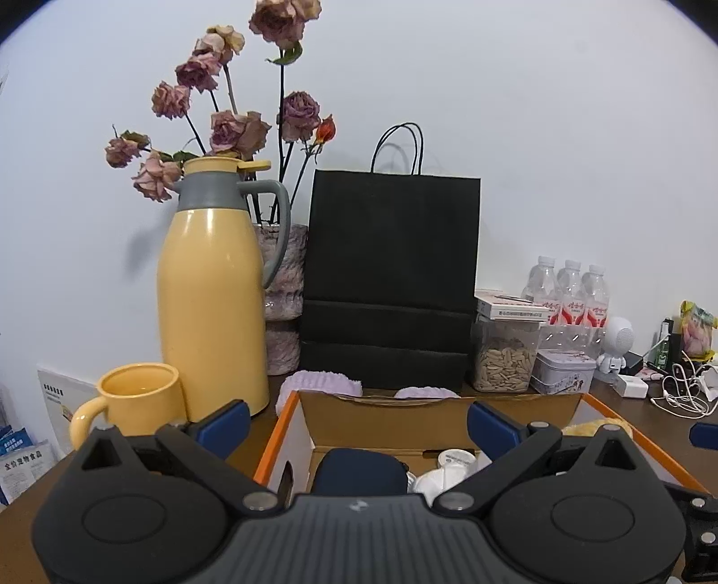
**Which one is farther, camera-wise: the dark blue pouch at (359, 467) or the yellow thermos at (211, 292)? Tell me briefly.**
Looks like the yellow thermos.

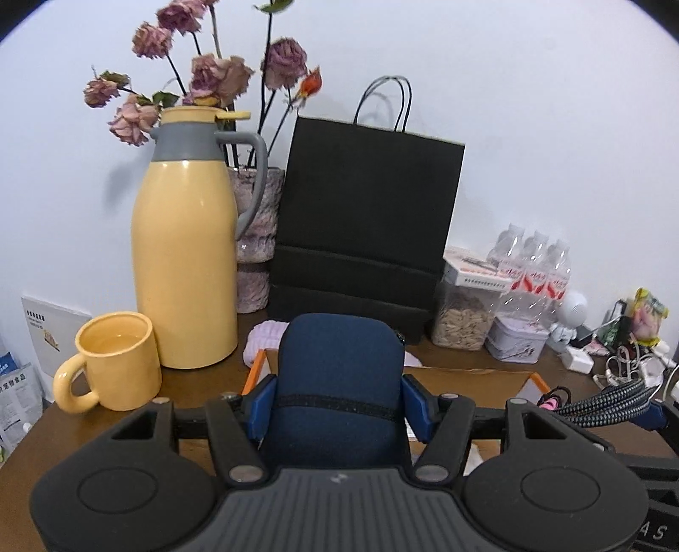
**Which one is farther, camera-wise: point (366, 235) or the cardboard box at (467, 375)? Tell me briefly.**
Looks like point (366, 235).

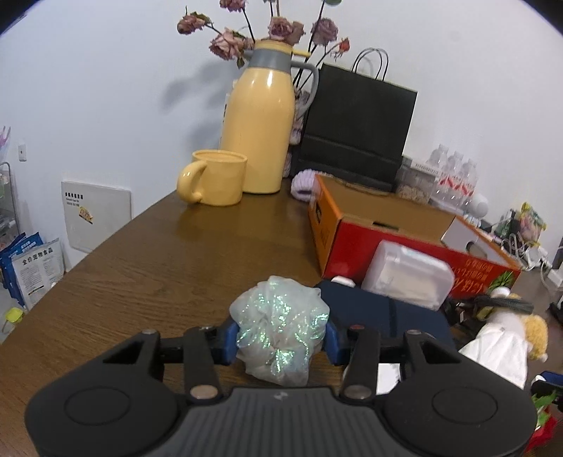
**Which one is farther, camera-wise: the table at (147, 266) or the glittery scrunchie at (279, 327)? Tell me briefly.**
Looks like the table.

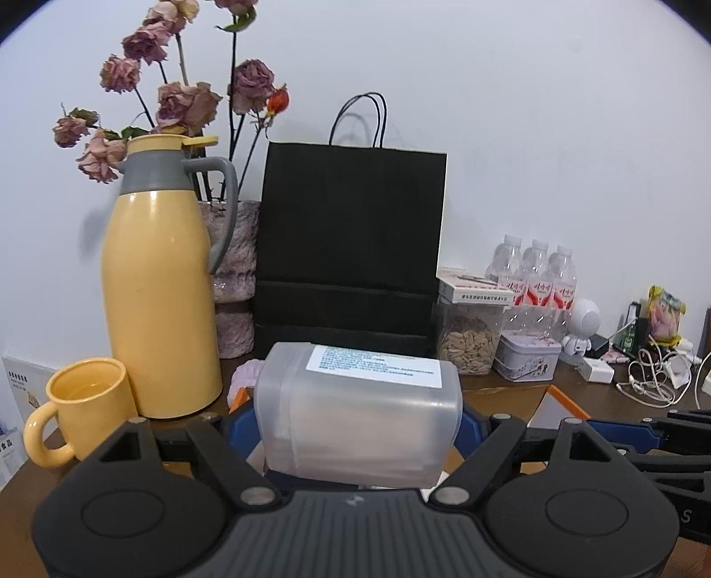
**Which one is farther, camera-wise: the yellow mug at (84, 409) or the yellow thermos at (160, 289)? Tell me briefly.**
Looks like the yellow thermos.

